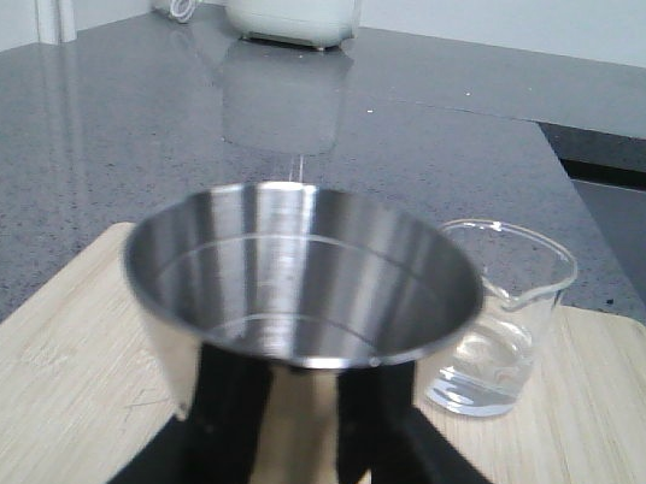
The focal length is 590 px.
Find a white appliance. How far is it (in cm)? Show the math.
Pixel: (288, 18)
Edges: (233, 25), (358, 25)
Size in the image = 358 - 233 = 125 px
Physical size ≈ 19.9 cm
Depth = focal length × physical size / size in the image = 590 × 19.9 / 125 = 93.9 cm
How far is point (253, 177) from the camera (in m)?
0.453
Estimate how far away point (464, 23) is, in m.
1.196
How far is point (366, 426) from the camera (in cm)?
7.1
